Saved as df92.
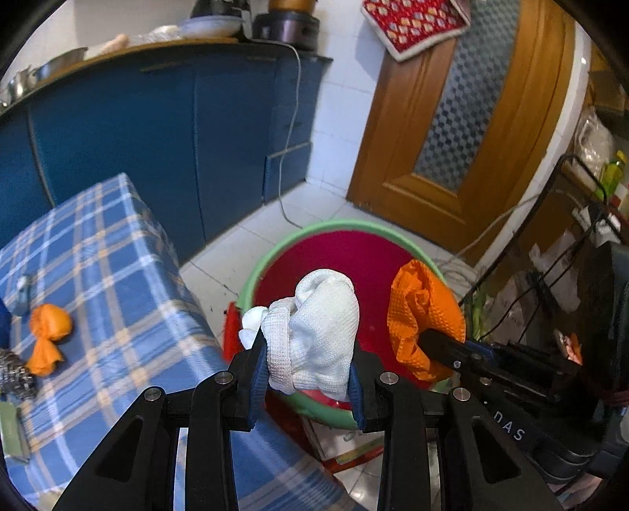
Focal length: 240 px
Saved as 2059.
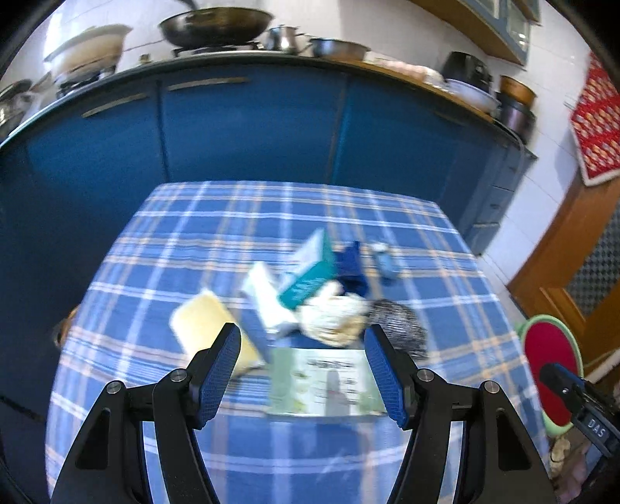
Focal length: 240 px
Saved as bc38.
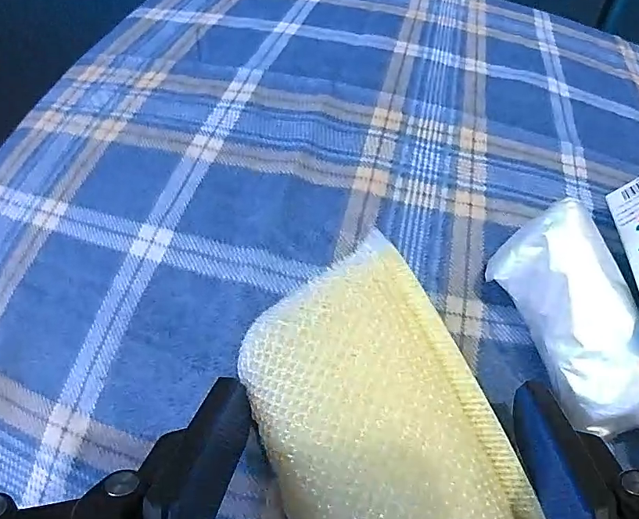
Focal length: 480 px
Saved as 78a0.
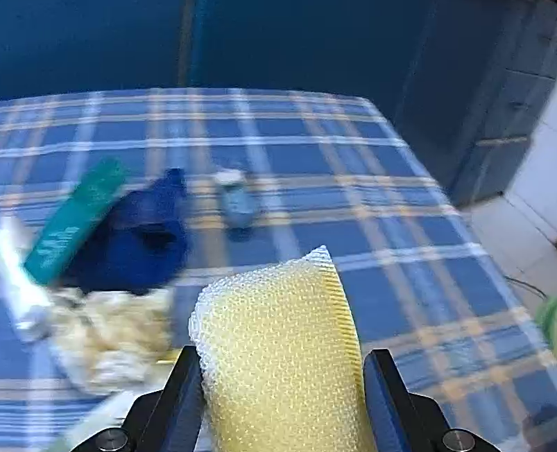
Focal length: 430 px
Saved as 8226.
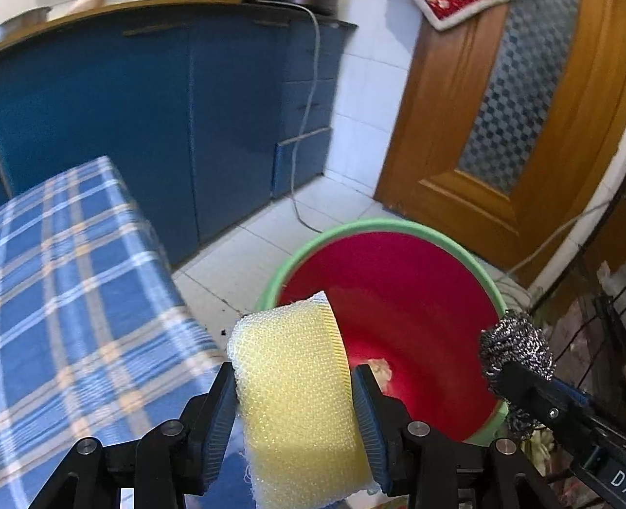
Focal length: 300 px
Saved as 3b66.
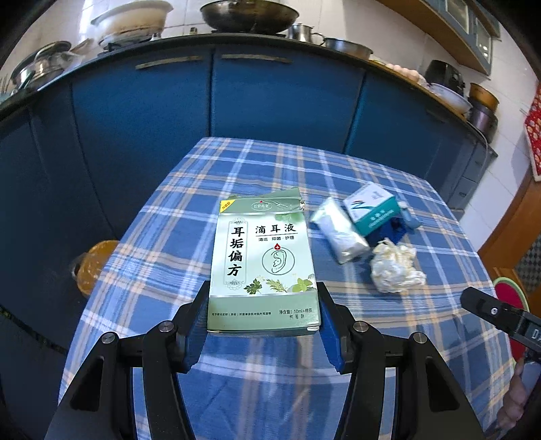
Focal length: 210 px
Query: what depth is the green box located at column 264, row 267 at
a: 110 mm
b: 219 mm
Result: a: 110 mm
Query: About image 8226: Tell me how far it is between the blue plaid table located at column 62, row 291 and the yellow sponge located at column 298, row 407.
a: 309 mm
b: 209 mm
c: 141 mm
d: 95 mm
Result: b: 209 mm
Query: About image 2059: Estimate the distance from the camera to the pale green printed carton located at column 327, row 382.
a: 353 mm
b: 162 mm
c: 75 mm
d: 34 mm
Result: b: 162 mm
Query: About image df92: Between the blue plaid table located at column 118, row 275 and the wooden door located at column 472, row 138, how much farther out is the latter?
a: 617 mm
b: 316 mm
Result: a: 617 mm
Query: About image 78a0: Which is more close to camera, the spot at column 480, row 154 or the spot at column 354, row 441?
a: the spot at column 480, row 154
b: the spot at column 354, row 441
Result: b: the spot at column 354, row 441
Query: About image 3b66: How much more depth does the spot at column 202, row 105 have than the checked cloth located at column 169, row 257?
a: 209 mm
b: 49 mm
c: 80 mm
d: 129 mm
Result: a: 209 mm
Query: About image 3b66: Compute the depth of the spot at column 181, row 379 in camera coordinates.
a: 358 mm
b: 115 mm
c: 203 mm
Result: b: 115 mm
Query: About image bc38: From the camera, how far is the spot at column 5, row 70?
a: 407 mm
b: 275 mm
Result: a: 407 mm
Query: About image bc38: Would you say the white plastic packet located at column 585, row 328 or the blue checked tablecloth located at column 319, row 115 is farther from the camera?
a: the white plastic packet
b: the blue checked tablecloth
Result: b: the blue checked tablecloth
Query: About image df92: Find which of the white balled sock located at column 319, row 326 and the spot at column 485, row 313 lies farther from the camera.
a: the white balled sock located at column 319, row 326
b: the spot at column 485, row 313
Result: b: the spot at column 485, row 313
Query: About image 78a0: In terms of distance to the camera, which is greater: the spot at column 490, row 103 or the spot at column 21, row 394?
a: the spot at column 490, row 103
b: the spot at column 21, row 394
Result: a: the spot at column 490, row 103
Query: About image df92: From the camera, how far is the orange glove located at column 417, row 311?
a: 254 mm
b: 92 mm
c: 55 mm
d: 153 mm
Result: d: 153 mm
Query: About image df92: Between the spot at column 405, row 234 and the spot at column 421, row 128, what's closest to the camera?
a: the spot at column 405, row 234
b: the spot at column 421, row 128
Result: b: the spot at column 421, row 128
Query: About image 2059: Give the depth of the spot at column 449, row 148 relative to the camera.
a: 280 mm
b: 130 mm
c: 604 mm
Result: c: 604 mm
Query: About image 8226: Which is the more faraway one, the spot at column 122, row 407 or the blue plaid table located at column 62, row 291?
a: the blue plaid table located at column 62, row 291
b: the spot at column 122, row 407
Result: a: the blue plaid table located at column 62, row 291
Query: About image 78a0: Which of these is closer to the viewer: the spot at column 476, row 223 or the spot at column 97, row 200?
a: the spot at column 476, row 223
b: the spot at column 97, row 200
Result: b: the spot at column 97, row 200
